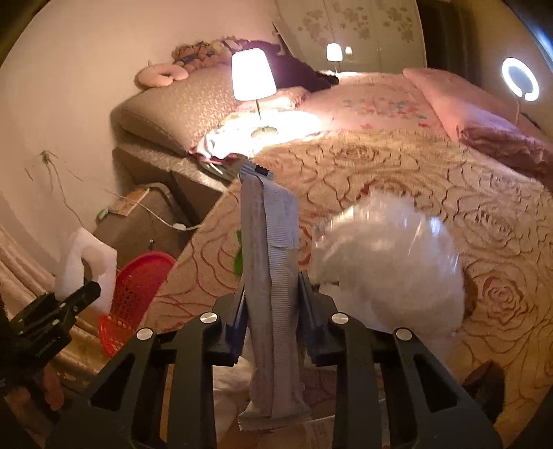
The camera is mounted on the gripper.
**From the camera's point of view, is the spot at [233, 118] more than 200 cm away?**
No

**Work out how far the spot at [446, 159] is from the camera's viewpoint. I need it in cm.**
About 23.8 cm

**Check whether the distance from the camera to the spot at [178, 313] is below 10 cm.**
No

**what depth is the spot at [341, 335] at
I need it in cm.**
About 6.9 cm

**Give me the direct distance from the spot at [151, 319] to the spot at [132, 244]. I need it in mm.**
About 747 mm

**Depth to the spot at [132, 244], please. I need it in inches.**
About 29.6 in

